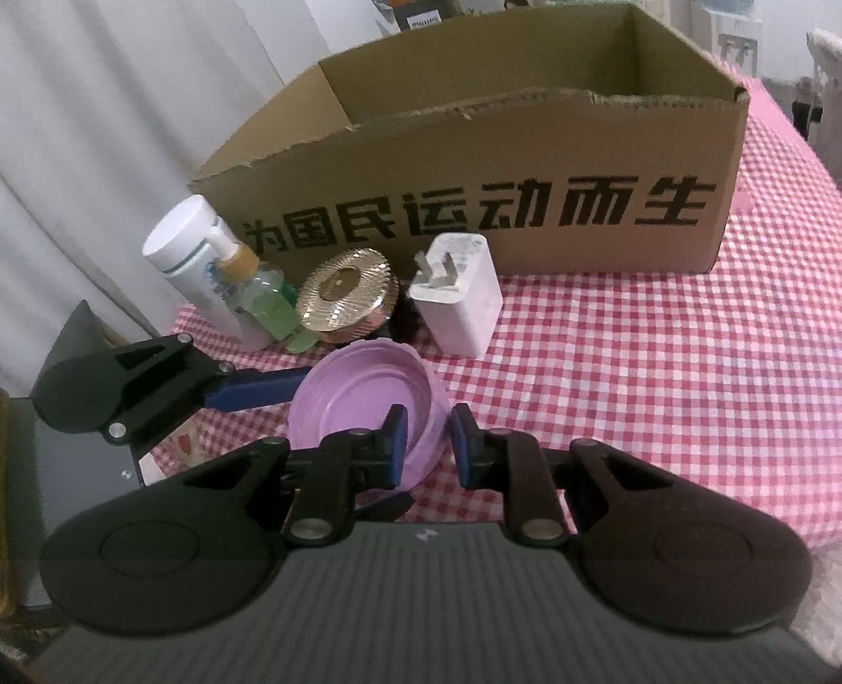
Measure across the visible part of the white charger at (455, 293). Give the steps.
Physical size ≈ 6.5 cm
Edges: (439, 234), (472, 357)
Size in the image = √((472 - 439)² + (357 - 234)²) = 127 px
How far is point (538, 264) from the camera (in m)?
0.217
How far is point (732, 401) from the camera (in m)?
0.144
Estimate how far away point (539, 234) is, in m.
0.195
